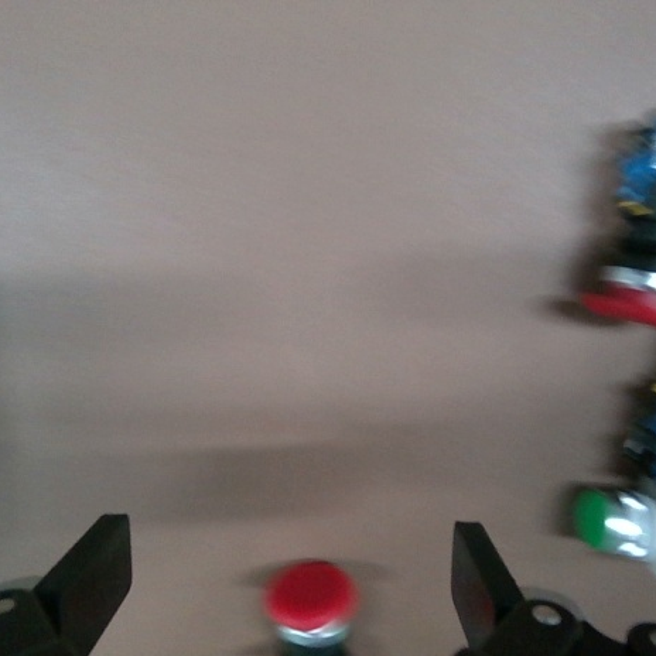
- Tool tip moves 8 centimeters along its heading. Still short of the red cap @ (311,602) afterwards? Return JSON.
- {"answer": false}
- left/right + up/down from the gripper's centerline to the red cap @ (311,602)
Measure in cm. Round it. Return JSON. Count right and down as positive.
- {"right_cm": 0, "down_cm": 5}
